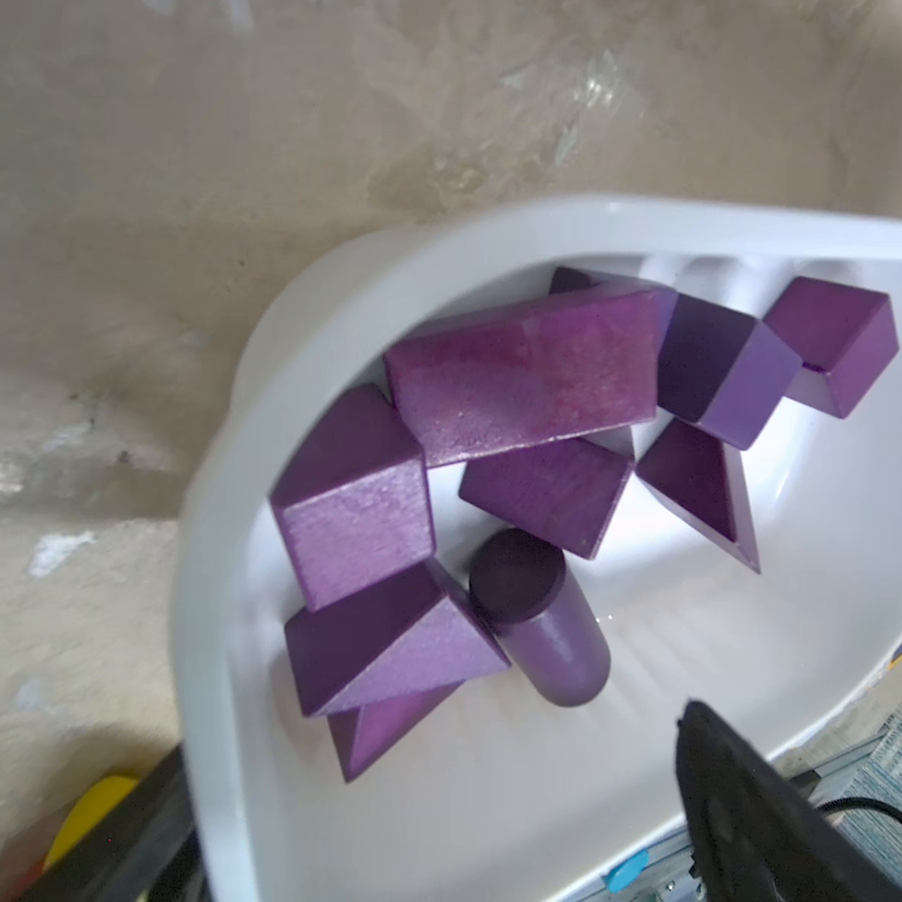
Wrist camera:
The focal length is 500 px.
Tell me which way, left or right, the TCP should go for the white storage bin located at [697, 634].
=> Right
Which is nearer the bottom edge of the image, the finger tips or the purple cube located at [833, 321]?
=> The finger tips
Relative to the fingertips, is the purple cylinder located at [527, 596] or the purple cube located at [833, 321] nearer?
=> The purple cylinder
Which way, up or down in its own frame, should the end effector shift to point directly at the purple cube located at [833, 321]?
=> Up
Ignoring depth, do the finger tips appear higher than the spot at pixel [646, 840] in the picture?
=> Yes
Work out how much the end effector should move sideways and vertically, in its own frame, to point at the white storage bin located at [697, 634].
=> Right: 9.0 cm, down: 6.3 cm
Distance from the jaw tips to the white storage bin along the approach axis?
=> About 7.9 cm
